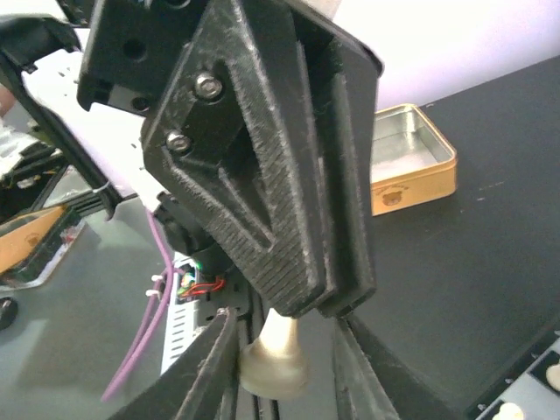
Tell me the distance between the camera and point x=284, y=74. Report lengths in mm. No need to be exact. Write numbers in words.
Answer:
Eighty-one millimetres
Tell me the distance between the camera and point x=255, y=201. Report lengths in mm. No need to be exact. Write numbers in words.
Answer:
One hundred one millimetres
Tell me the distance between the camera and point x=34, y=387. Report lengths in mm. No need to be exact. Write numbers in words.
Answer:
Four hundred forty-nine millimetres
Tell me the distance between the camera and point x=418, y=215. Report lengths in mm. No need to be exact. Write numbers in words.
Answer:
Four hundred fifty-five millimetres
Tell me the distance between the camera and point x=87, y=322. Report lengths in mm. No need to be exact. Write numbers in words.
Answer:
Five hundred nine millimetres
